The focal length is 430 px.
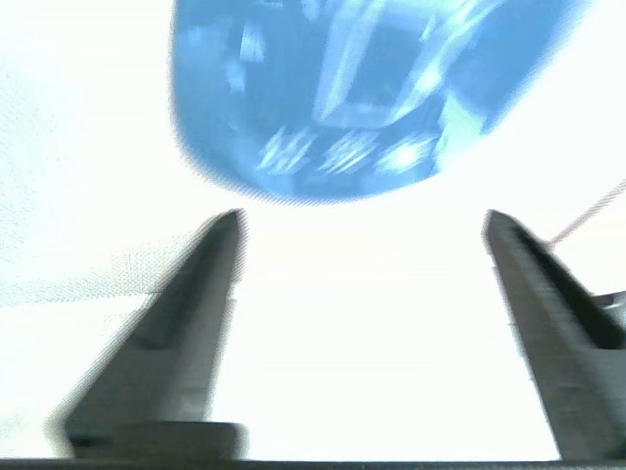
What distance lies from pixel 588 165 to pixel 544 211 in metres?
0.037

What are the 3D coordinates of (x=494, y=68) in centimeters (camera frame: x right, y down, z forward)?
(5.7, -5.3, 13.2)

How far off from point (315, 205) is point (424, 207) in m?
0.056

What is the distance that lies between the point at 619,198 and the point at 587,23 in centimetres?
15.1

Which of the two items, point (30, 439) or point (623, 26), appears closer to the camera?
point (623, 26)

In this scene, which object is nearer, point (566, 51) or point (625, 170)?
point (566, 51)

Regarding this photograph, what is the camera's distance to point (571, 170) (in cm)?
20.1

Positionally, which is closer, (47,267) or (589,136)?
(47,267)

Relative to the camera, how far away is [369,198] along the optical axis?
17.3 centimetres

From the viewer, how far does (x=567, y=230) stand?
251 millimetres

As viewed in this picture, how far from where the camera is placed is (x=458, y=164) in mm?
171

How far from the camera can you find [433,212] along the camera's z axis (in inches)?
7.72

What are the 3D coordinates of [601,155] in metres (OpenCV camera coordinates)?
(0.136, -0.038, 0.195)

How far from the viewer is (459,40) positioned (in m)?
0.121

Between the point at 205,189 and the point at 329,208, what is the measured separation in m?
0.050

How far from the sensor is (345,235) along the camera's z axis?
19.0 centimetres

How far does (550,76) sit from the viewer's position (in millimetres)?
142
